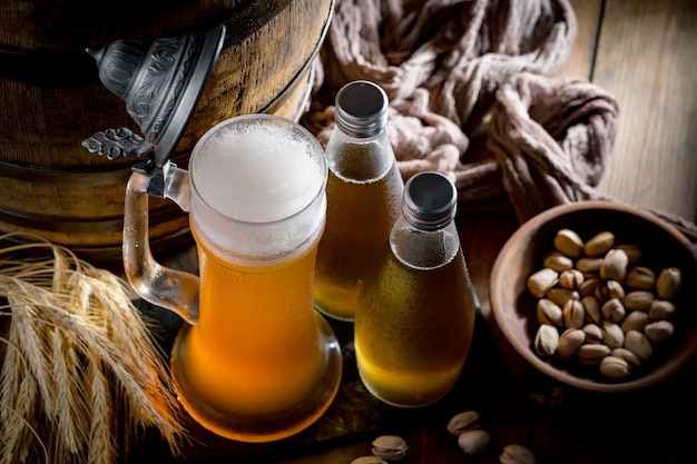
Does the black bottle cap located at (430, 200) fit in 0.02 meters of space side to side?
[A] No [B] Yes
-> A
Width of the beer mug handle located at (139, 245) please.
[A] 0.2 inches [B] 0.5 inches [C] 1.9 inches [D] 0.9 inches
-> C
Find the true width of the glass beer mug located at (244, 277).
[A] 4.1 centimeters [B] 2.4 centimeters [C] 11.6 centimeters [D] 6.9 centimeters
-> C
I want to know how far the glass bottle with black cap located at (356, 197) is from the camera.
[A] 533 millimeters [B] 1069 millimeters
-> B
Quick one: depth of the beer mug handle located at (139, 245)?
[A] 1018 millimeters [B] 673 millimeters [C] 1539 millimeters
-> A
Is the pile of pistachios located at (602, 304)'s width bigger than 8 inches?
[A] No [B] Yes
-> A
